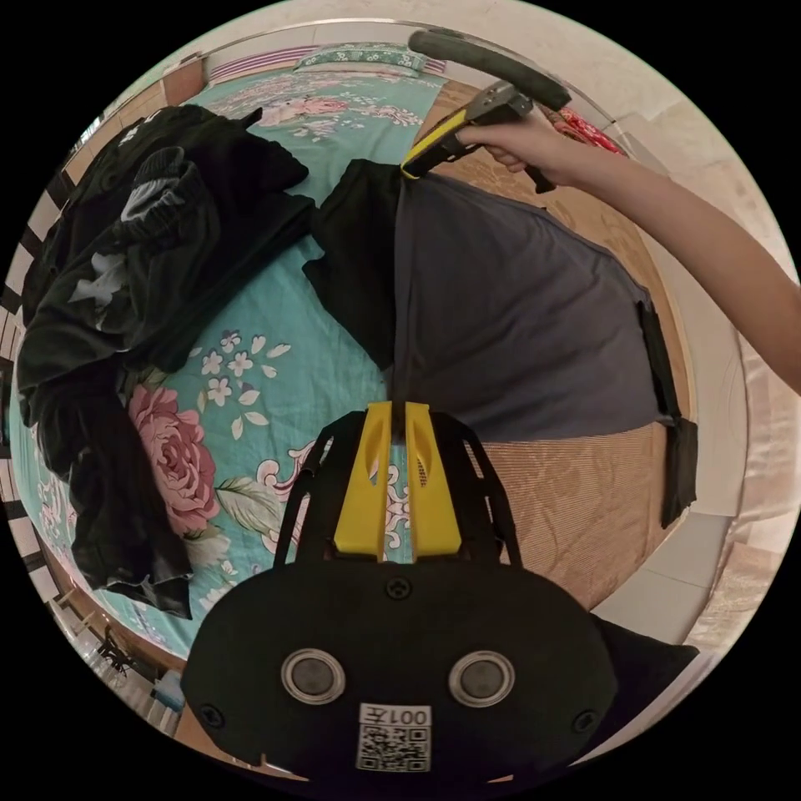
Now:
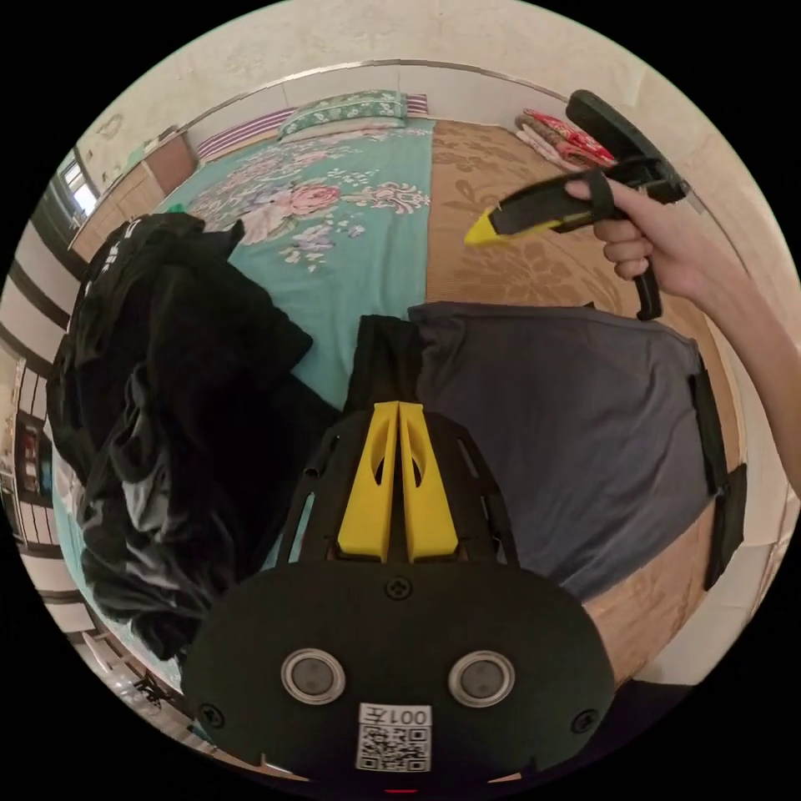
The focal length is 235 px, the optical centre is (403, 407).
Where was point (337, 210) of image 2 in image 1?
[343, 114]
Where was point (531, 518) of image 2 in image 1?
[482, 318]
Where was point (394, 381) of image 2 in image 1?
[370, 195]
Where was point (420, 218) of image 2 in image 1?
[411, 130]
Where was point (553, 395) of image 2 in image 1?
[502, 243]
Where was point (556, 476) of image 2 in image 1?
[504, 296]
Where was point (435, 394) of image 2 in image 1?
[402, 210]
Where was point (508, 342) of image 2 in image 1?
[467, 203]
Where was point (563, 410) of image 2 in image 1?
[511, 256]
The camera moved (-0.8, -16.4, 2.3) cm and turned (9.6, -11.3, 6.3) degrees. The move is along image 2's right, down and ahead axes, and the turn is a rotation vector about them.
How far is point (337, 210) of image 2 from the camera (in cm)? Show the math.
In image 1: (343, 114)
Lens distortion: too large to triangulate
Depth by eye ≈ 28.9 cm
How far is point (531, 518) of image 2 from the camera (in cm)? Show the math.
In image 1: (482, 318)
Lens distortion: too large to triangulate
Depth by eye ≈ 18.4 cm
